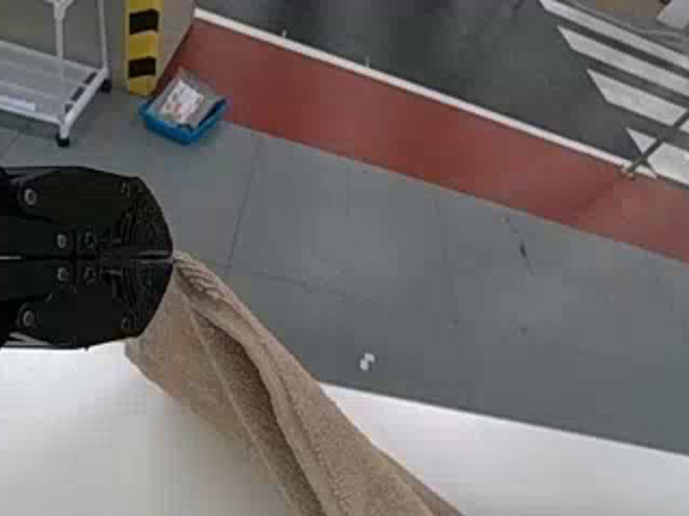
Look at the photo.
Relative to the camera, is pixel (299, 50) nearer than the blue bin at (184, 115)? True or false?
false
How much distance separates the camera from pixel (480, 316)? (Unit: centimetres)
175.2 cm
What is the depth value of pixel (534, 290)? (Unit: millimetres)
1961 mm
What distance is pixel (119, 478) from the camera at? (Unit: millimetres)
351 mm
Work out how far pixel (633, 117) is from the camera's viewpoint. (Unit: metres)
3.778 m
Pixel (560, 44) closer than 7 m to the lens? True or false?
true
